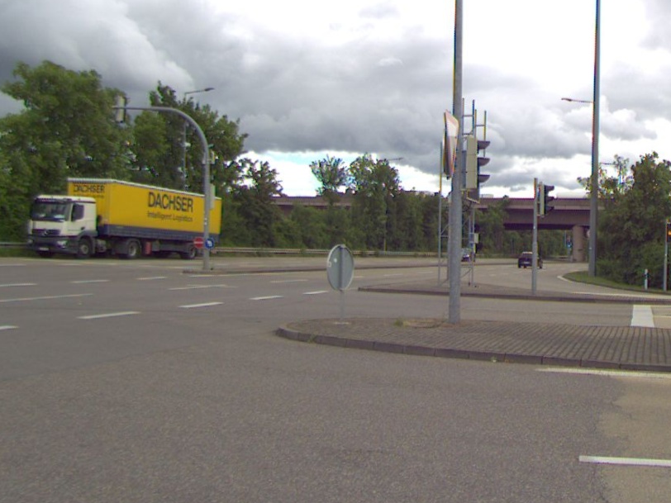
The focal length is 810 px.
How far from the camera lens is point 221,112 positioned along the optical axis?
204ft

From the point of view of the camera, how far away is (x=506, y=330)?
11.6m

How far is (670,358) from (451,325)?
3576mm

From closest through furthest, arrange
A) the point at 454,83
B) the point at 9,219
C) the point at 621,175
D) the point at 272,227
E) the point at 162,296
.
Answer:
the point at 454,83
the point at 162,296
the point at 9,219
the point at 621,175
the point at 272,227

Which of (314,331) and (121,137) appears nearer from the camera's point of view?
(314,331)

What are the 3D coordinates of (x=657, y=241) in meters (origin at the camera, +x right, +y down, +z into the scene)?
(16.00, -0.49, 38.60)

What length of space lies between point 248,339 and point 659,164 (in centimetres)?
3623

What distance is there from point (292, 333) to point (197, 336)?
54.3 inches

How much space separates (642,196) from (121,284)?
31.1 meters

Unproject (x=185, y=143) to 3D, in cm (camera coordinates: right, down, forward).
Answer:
(-1048, -754, 6159)

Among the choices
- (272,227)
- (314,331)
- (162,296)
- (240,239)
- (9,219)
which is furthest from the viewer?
(272,227)

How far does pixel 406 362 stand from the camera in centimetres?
929

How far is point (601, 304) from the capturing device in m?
18.9

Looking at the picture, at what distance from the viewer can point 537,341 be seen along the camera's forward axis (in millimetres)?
10610

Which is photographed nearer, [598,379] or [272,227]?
[598,379]

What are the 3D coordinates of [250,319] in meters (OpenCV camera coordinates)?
(-1.32, 1.06, 13.67)

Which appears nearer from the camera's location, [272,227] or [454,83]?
[454,83]

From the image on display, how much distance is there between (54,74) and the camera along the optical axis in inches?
1841

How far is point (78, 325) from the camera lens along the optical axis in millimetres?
12518

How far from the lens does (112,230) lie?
156 feet

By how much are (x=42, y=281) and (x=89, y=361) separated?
1196cm

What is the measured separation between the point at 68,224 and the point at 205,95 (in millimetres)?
20685

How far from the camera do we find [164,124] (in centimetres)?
5784
